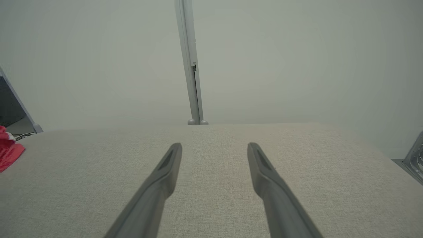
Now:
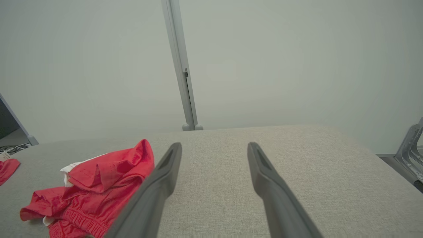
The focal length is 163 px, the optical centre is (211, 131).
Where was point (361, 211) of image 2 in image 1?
[374, 211]
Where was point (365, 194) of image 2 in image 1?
[378, 195]
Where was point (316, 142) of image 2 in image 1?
[326, 140]
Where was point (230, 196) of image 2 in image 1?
[238, 190]
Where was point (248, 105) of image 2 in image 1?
[255, 102]
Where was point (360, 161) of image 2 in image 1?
[372, 161]
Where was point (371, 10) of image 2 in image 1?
[387, 9]
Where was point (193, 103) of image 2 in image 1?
[199, 97]
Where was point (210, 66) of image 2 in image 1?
[218, 60]
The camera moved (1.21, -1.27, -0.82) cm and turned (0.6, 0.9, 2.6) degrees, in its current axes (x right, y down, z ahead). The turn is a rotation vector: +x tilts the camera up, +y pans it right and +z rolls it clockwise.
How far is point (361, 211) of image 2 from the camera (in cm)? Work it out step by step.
Same point in image 1: (374, 211)
Lens distortion: too large to triangulate
Depth by eye ~ 22.9 cm
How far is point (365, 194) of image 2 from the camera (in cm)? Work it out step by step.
Same point in image 1: (378, 195)
Lens distortion: too large to triangulate
Depth by eye ~ 25.3 cm
